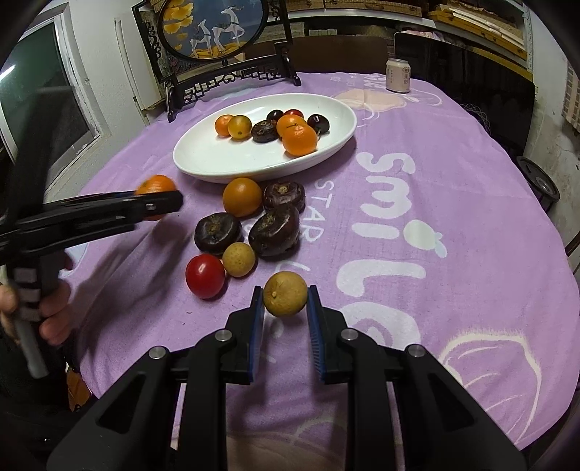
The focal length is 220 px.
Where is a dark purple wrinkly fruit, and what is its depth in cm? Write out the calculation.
Location: (289, 192)
Edges: (263, 193), (305, 198)
Size in the image = sqrt((305 - 263)**2 + (198 - 193)**2) = 42 px
Actual size ~ 3.8 cm
Distance = focal length * actual size / size in the image = 220 * 3.8 / 42 = 19.9 cm
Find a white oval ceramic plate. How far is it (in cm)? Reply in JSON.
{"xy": [202, 154], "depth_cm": 29.3}
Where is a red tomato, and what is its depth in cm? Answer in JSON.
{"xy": [204, 272], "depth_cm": 14.6}
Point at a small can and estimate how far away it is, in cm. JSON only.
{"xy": [397, 67], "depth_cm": 36.8}
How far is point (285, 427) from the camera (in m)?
0.090
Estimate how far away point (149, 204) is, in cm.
14.0
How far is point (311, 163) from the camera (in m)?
0.211
